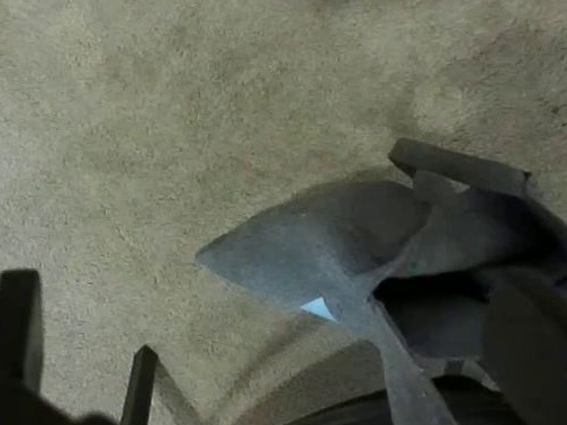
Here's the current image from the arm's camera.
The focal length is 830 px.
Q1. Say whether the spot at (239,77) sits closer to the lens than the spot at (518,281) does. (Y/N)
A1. N

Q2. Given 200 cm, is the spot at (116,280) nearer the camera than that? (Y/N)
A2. Y

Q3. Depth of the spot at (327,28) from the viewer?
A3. 112.6 cm

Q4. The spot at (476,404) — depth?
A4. 50.9 cm

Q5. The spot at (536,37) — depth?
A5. 113.9 cm

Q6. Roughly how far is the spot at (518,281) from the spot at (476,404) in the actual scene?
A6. 36.5 cm

